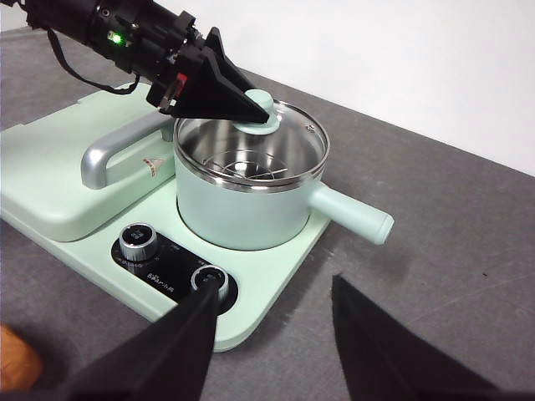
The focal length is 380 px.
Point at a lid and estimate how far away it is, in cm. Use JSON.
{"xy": [272, 156], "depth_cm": 42.8}
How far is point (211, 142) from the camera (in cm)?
42.3
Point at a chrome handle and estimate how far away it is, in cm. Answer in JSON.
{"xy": [109, 145], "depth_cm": 36.9}
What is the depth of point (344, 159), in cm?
62.7
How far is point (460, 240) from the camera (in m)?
0.52
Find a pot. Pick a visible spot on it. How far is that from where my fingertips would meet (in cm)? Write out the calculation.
Where the fingertips would meet: at (277, 289), depth ≈ 12.3 cm
Pot: at (249, 187), depth ≈ 32.8 cm
Ahead = object depth − fingertip depth = 32.8 − 12.3 = 20.5 cm
Right of the fingertips ≈ -2.3 cm
Down from the fingertips ≈ -4.0 cm
Straight-line distance = √(ahead² + right² + down²) = √(20.5² + (-2.3)² + (-4.0)²) = 21.0 cm
